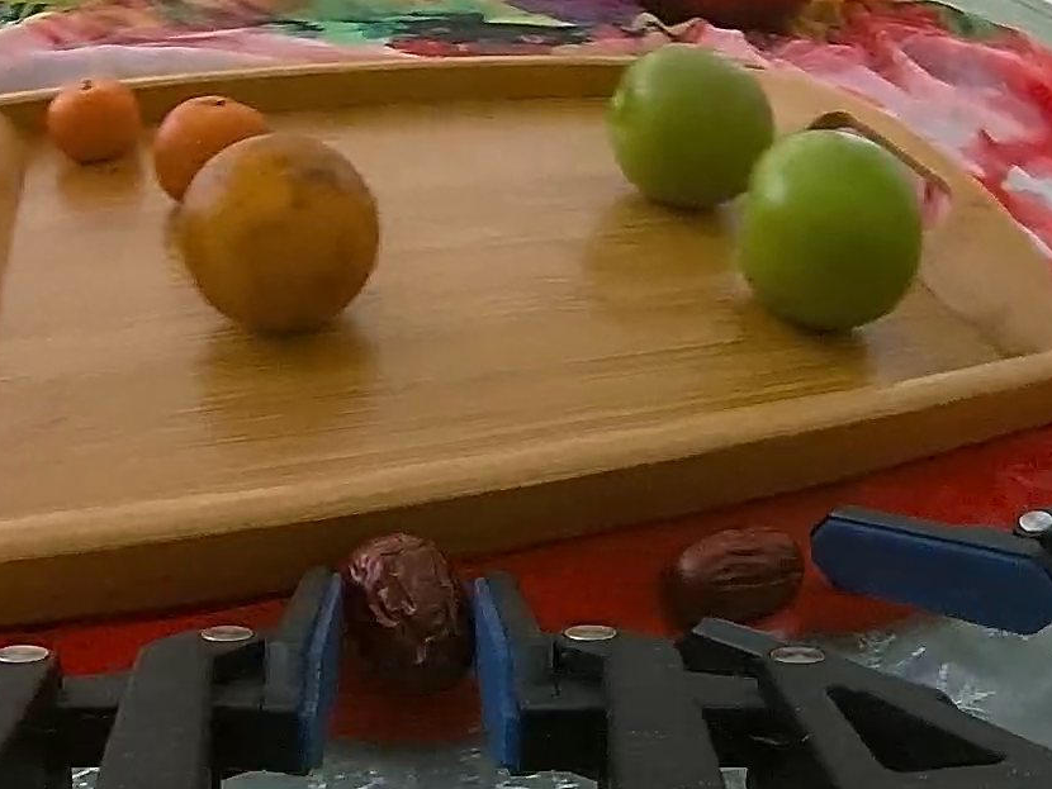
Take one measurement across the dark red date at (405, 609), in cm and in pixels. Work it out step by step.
True size ≈ 2.6 cm
Opposite edges: (395, 535), (418, 694)
Apparent size = √((418 - 395)² + (694 - 535)²) = 161 px
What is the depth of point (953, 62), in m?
0.512
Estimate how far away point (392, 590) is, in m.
0.142
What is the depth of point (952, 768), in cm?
6.7
